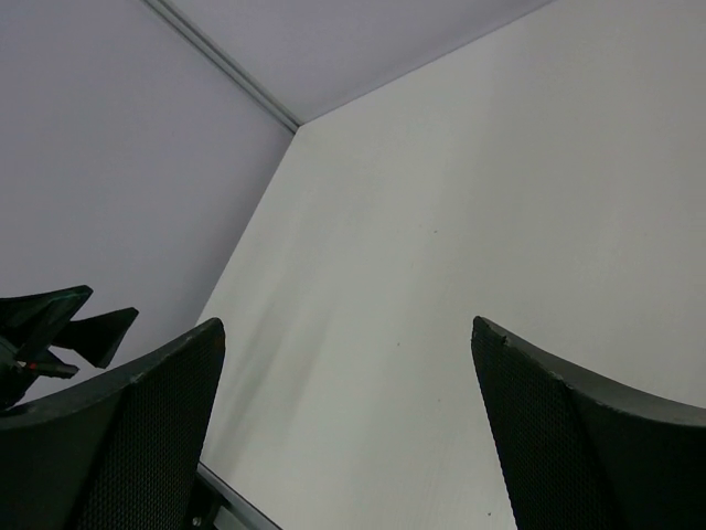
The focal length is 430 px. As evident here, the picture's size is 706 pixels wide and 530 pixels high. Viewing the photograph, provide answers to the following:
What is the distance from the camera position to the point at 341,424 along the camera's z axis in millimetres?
442

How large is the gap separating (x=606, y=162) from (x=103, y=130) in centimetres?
83.0

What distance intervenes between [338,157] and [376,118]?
0.315ft

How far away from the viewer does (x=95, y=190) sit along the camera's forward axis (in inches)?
31.24

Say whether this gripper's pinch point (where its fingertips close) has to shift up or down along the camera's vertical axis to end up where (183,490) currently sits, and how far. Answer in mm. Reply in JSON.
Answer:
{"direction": "down", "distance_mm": 38}

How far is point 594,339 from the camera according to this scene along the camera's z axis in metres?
0.31

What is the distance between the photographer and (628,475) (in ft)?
0.21

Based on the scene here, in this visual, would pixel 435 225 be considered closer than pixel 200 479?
Yes

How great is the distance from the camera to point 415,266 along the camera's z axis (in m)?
0.48

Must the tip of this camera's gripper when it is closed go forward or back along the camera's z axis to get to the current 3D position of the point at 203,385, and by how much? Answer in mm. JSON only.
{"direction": "back", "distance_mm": 22}

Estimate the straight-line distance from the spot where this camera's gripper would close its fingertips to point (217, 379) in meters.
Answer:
0.05

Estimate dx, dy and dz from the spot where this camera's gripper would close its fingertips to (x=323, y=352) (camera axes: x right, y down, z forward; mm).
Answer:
(-31, 84, 373)

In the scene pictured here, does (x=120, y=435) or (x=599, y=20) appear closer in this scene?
(x=120, y=435)

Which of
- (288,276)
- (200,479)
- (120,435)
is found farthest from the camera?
(288,276)

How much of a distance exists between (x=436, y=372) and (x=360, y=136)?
49.1 centimetres

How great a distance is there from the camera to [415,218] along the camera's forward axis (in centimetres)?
52.9

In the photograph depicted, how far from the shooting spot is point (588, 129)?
1.345 ft

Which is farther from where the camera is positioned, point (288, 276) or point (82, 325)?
point (288, 276)

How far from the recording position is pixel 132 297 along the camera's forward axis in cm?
83.0

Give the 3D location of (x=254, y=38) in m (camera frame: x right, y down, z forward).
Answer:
(-0.196, -0.462, 0.866)

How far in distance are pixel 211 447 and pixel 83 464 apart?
0.58m

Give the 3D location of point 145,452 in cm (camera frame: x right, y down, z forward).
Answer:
(-4.4, 4.0, 9.1)

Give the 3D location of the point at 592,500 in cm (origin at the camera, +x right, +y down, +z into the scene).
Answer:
(4.3, 4.1, 7.5)

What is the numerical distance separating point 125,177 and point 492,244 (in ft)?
2.36

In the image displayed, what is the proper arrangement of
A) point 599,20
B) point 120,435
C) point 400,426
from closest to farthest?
point 120,435 < point 400,426 < point 599,20

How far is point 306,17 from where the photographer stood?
2.537 feet

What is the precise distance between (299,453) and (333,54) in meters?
0.71
